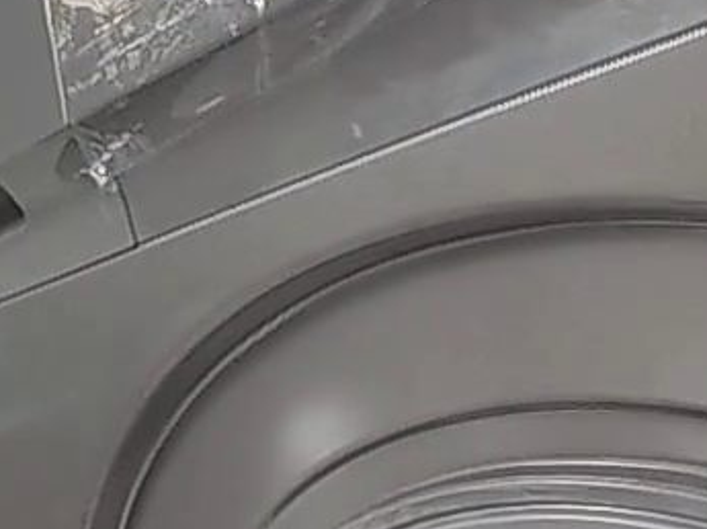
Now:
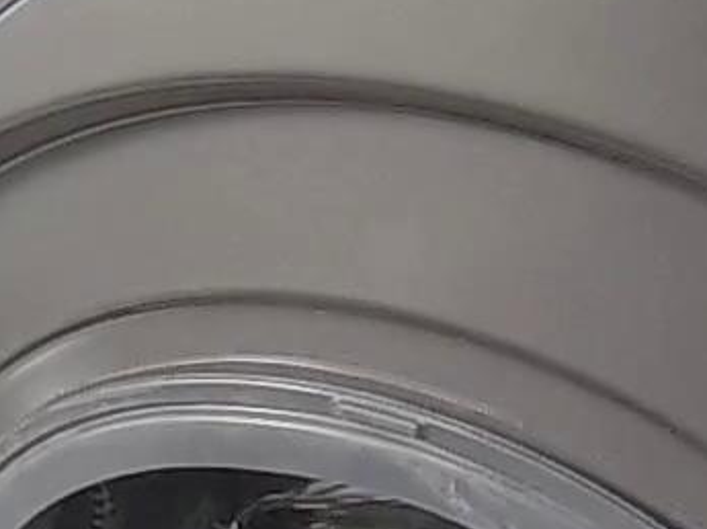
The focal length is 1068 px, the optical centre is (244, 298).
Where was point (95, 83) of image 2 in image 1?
[605, 188]
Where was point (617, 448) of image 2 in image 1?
out of view
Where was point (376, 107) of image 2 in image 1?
out of view
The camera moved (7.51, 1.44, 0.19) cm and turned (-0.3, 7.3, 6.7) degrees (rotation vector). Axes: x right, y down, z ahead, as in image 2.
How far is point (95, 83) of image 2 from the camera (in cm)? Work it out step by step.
Same point in image 1: (605, 188)
Lens distortion: too large to triangulate
Depth ≈ 22.1 cm
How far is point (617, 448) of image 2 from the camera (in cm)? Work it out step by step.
Same point in image 1: out of view, so can't triangulate
Depth ≈ 20.3 cm
